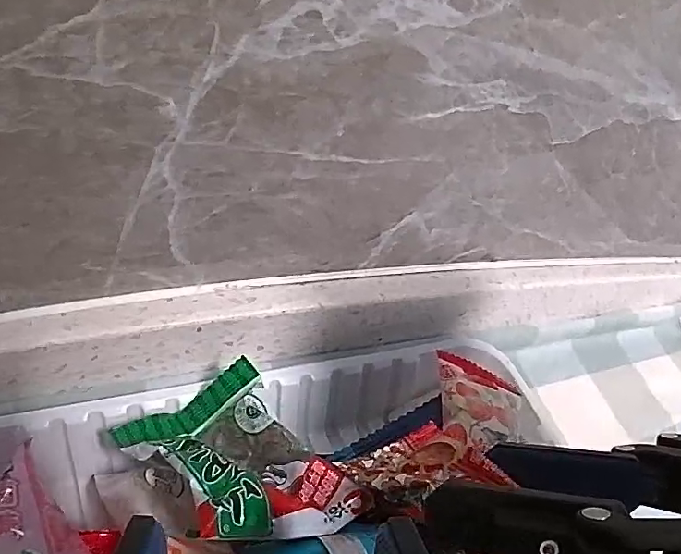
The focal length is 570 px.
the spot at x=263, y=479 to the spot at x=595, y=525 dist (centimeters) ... 10
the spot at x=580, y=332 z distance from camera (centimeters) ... 35
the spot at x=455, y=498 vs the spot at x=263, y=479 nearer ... spot at x=455, y=498
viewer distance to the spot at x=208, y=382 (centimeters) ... 22
